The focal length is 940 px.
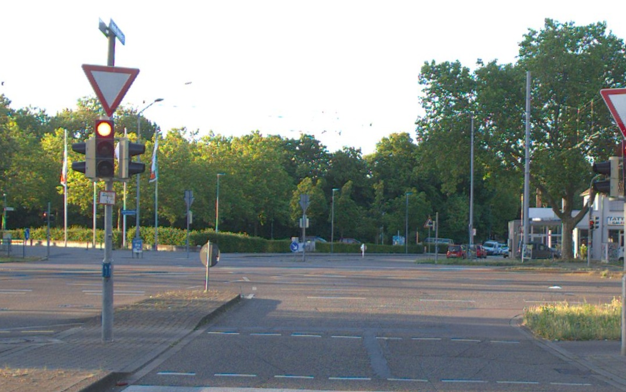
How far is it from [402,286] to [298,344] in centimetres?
1543

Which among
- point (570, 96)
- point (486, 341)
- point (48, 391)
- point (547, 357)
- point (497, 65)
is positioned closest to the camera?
point (48, 391)

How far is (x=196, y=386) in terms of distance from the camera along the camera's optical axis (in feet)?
33.8

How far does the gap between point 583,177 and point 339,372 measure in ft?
176

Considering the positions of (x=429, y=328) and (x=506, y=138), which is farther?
(x=506, y=138)

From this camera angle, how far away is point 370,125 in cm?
3768

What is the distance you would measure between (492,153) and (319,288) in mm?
38082

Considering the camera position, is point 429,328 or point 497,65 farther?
point 497,65

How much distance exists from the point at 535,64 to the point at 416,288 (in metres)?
36.9

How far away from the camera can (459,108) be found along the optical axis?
71703 mm

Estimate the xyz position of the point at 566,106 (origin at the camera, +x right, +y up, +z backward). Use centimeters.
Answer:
(1725, 583, -6313)

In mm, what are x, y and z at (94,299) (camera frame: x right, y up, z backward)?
(-5415, -2450, -23564)

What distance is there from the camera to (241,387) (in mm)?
10289

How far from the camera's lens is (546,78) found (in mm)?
62022

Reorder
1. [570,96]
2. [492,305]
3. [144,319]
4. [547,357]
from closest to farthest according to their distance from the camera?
[547,357], [144,319], [492,305], [570,96]

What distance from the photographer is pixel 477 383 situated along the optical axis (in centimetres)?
1084

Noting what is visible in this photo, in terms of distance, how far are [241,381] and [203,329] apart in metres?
5.75

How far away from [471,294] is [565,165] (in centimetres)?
3790

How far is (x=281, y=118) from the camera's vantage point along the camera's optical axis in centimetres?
4334

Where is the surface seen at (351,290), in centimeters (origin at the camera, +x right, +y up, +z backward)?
(114, -265, -2756)

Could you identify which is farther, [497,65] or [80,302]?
[497,65]

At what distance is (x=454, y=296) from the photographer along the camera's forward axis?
26115 millimetres

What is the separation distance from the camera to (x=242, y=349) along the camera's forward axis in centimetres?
1370
